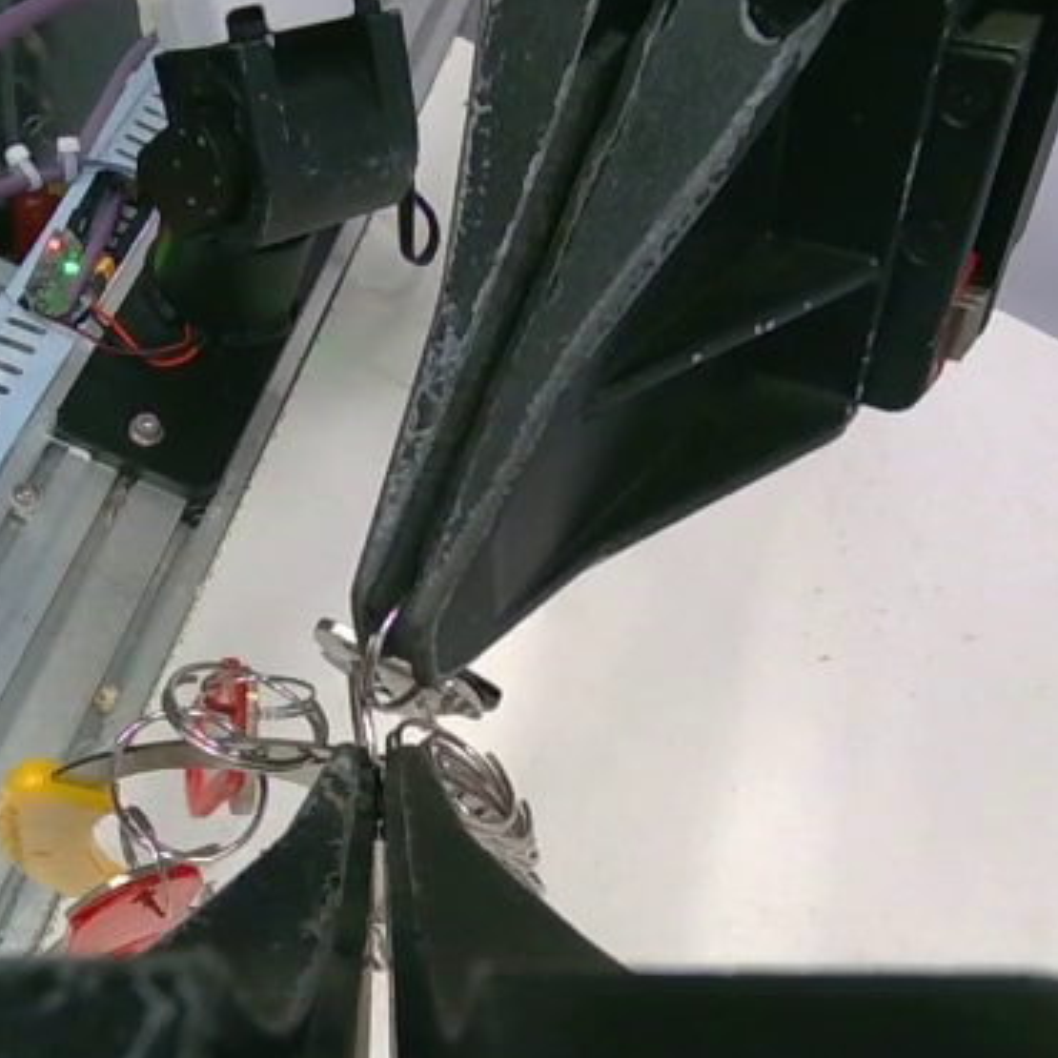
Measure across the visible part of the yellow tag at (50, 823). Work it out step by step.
Physical size ≈ 1.9 cm
Endpoints: (0, 797), (116, 859)
Size in the image = √((116 − 0)² + (859 − 797)²) = 132 px
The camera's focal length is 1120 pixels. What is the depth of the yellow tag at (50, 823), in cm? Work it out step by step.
Distance = focal length × physical size ÷ size in the image = 1120 × 1.9 ÷ 132 = 16.1 cm
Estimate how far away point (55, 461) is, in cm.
44.1
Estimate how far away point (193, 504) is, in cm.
45.2
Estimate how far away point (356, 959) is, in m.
0.080
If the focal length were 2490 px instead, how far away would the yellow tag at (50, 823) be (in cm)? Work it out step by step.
Distance = focal length × physical size ÷ size in the image = 2490 × 1.9 ÷ 132 = 35.8 cm
